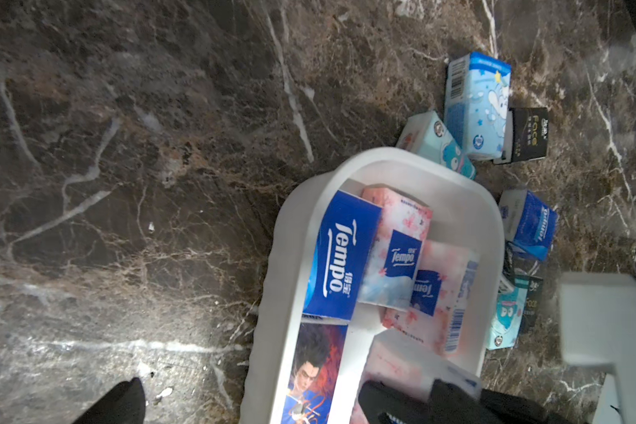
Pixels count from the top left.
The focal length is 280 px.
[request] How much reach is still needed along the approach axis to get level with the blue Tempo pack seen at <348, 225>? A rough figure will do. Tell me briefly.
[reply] Approximately 9cm.
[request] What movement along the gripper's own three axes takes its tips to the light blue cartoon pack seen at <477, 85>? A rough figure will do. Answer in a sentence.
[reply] 15cm right, 9cm up and 19cm forward to get there.
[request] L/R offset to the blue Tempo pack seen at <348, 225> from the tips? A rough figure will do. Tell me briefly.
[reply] From here, 3cm right.
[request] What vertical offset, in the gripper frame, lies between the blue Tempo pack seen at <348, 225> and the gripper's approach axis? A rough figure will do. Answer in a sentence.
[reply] Move 2cm up.
